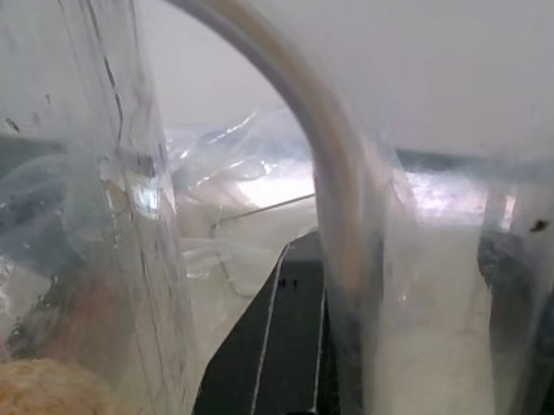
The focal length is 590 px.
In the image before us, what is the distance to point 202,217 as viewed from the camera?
17.83 inches

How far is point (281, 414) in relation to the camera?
2.32 inches

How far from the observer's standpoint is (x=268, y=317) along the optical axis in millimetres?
70

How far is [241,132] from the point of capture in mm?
482

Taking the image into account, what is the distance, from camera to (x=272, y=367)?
0.209ft
